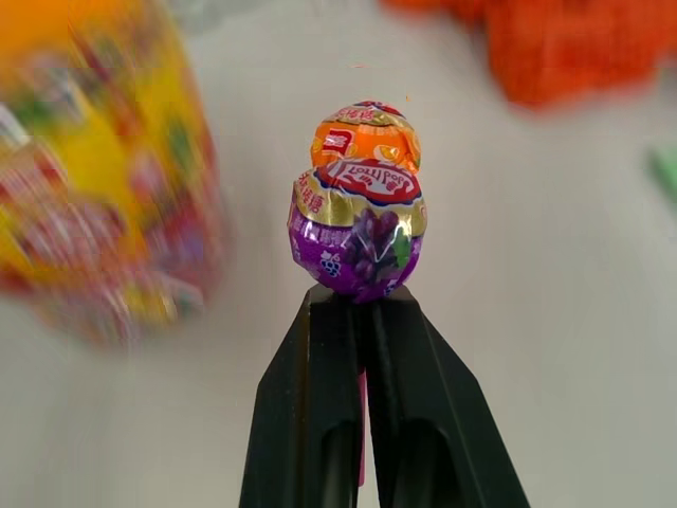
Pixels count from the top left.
I'm curious how wide the purple lollipop seen at (358, 227) is.
26 mm

how far apart the purple lollipop seen at (358, 227) and the orange lollipop seen at (366, 135)
42 mm

